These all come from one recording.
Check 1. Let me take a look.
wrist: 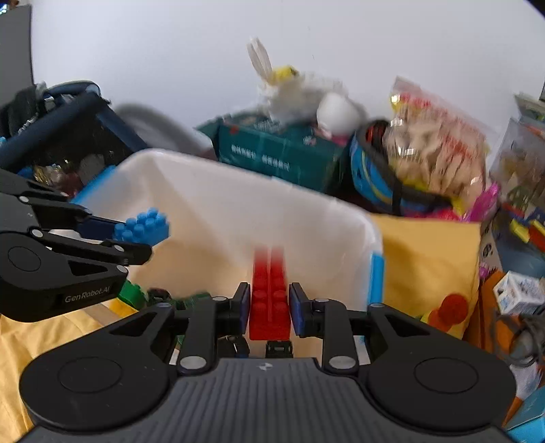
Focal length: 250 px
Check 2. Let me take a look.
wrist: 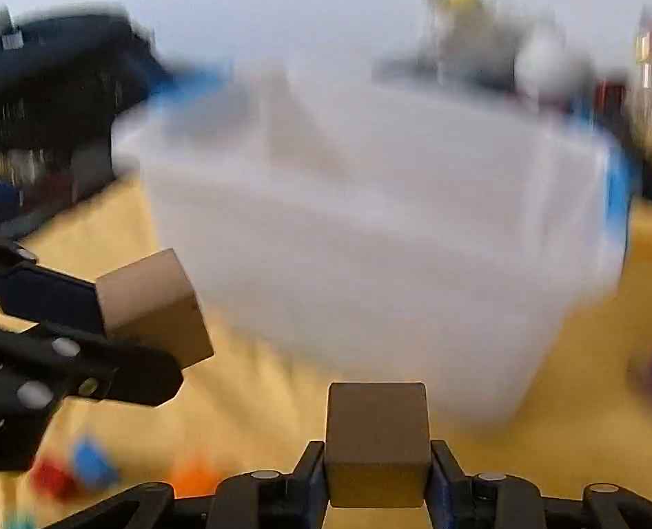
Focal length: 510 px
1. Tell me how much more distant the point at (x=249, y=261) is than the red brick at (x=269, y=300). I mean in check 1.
17.7 cm
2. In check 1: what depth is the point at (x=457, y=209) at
35.6 cm
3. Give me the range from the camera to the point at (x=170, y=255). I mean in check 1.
31.7 cm
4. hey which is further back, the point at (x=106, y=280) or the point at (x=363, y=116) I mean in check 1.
the point at (x=363, y=116)
